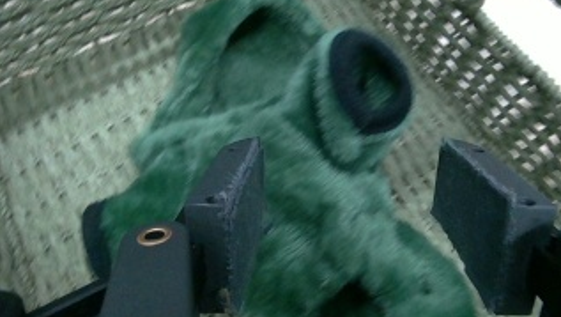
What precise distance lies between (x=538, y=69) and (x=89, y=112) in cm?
25.5

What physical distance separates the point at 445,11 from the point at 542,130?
0.260 feet

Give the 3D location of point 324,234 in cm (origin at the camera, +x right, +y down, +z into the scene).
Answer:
(1.8, 3.0, 15.3)

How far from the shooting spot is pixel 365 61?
162mm

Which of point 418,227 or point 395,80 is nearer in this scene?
point 395,80

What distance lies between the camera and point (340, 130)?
153mm

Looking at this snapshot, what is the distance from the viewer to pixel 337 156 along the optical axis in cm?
15.6

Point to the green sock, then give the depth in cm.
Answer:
[314,197], 15.2 cm

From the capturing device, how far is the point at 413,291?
147 millimetres

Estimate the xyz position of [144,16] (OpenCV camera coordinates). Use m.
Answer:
(-0.092, -0.096, 0.266)

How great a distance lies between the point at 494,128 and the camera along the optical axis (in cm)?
20.5

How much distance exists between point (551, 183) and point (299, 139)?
0.138 meters

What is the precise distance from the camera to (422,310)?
0.145m

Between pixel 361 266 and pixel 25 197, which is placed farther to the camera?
pixel 25 197

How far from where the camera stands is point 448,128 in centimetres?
22.2

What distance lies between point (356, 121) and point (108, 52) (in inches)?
7.72

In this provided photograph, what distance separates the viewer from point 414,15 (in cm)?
22.1

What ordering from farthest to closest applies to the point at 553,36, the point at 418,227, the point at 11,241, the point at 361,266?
the point at 553,36 > the point at 11,241 > the point at 418,227 > the point at 361,266
